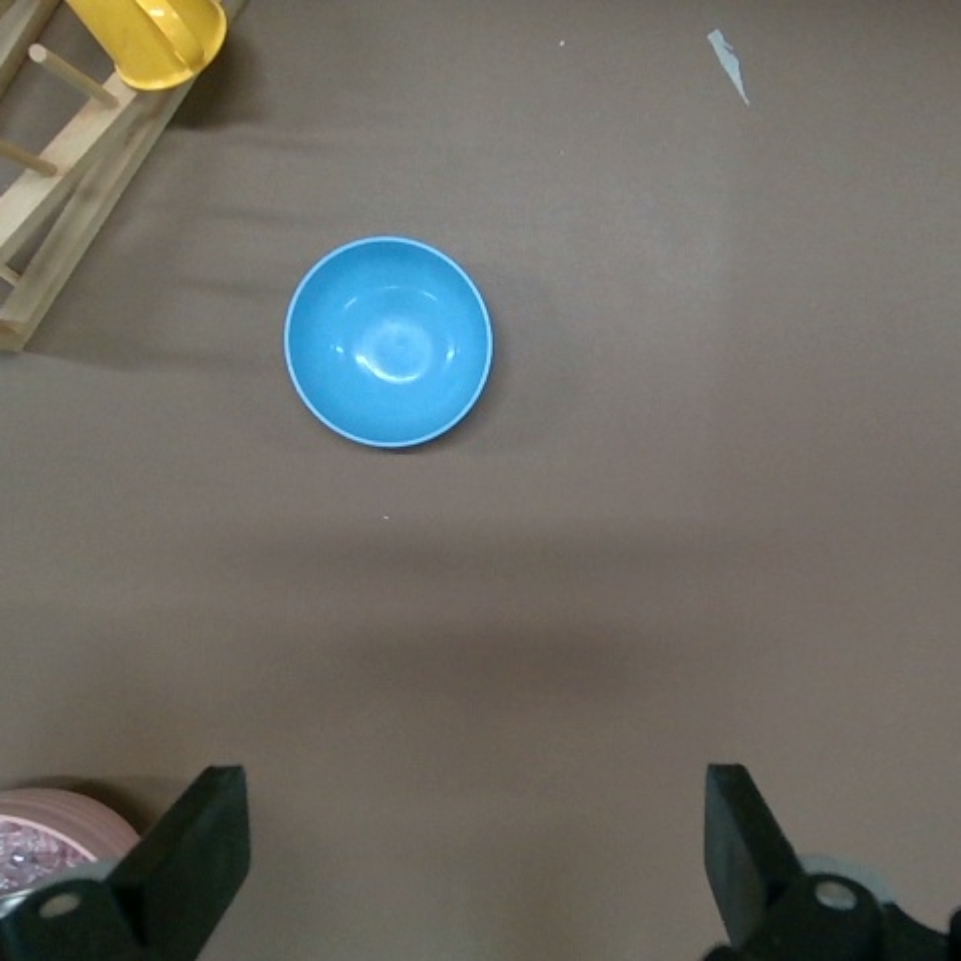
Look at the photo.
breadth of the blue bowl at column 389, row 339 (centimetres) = 13.7
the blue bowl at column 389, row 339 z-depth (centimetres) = 53.8
